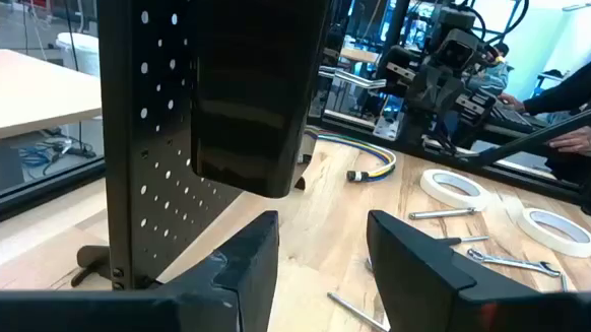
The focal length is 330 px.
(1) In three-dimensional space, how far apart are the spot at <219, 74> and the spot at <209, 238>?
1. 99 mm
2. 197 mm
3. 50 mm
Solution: 2
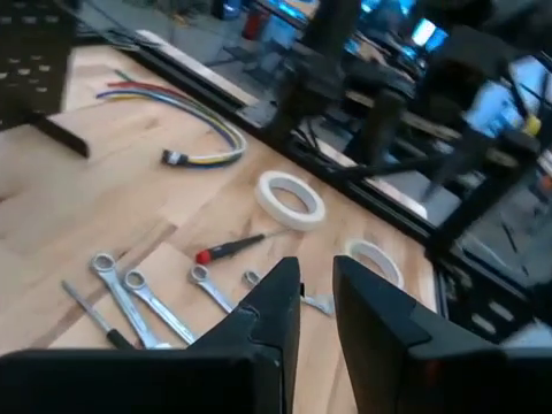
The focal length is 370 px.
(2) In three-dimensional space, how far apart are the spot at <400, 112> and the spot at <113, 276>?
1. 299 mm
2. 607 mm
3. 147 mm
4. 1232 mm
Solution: 1
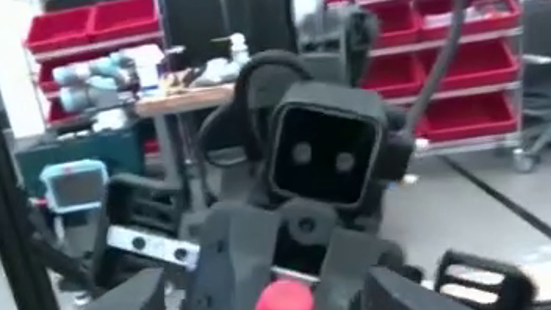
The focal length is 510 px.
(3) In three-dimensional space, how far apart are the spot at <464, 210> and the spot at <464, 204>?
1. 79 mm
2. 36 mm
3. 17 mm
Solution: 1
